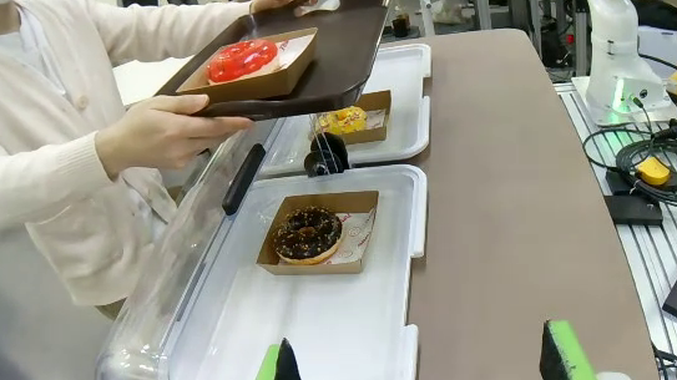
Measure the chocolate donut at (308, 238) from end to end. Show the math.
Real size ≈ 9.0 cm
Opposite edges: (274, 236), (342, 236)
Size in pixels = 342 - 274 = 68 px
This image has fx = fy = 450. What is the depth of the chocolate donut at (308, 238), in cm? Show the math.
Depth = focal length · real size / size in pixels = 450 · 9.0 / 68 = 59.6 cm
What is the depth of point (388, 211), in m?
0.614
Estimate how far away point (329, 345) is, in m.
0.476
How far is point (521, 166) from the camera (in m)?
0.643
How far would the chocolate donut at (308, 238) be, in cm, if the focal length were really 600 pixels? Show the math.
Depth = focal length · real size / size in pixels = 600 · 9.0 / 68 = 79.4 cm
